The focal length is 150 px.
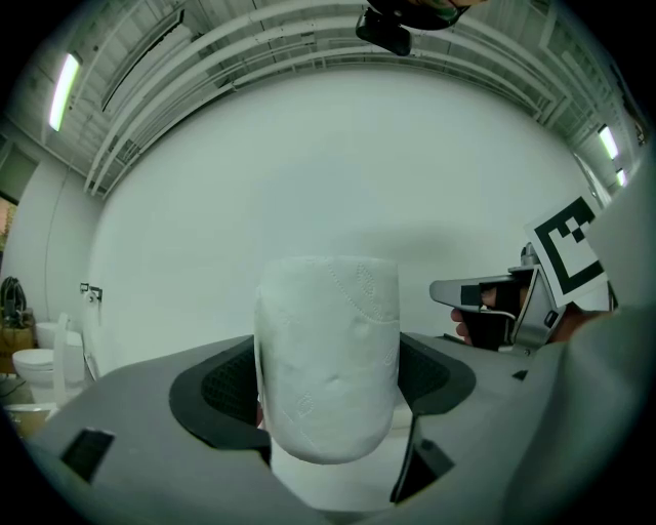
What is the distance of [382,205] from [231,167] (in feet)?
1.815

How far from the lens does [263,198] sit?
15.54 inches

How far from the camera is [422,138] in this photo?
40.2cm

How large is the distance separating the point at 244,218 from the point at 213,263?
0.481ft

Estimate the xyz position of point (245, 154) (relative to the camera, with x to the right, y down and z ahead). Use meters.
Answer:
(-0.317, -0.409, 0.481)

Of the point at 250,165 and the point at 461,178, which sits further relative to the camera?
the point at 250,165

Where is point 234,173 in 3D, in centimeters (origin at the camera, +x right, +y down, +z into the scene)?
(-33.3, -30.9, 45.5)

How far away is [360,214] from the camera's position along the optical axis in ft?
1.116

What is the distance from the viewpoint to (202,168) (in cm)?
51.8

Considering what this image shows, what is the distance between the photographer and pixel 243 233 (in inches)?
14.64

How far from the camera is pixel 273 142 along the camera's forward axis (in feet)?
1.564

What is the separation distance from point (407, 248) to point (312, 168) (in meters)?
0.334

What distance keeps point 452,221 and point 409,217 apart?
0.115 m

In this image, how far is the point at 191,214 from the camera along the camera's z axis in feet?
1.435

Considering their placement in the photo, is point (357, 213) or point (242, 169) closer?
point (357, 213)

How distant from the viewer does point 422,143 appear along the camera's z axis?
0.395 m

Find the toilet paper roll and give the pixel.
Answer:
[329, 353]
